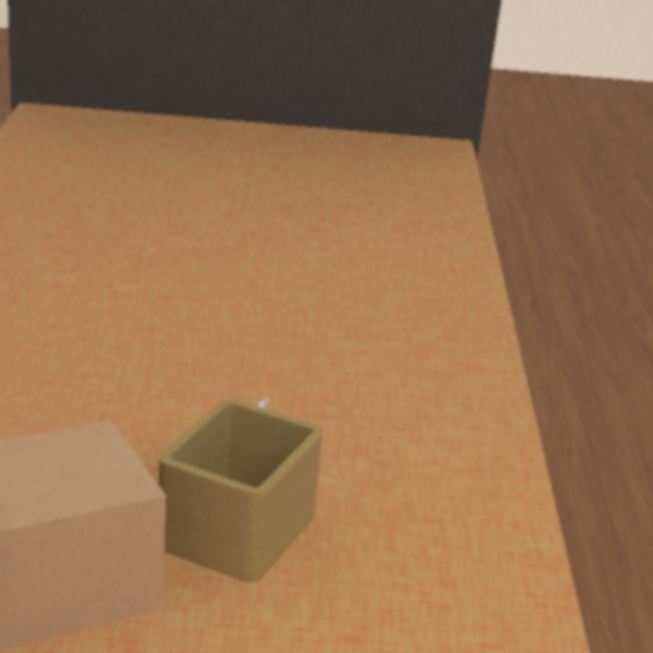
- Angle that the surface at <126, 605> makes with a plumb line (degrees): 0
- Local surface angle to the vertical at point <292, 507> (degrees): 0
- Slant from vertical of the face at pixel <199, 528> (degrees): 0
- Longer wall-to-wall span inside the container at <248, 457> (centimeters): 9
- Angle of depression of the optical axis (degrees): 26
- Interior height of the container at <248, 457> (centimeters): 6
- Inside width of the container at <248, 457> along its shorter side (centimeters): 7
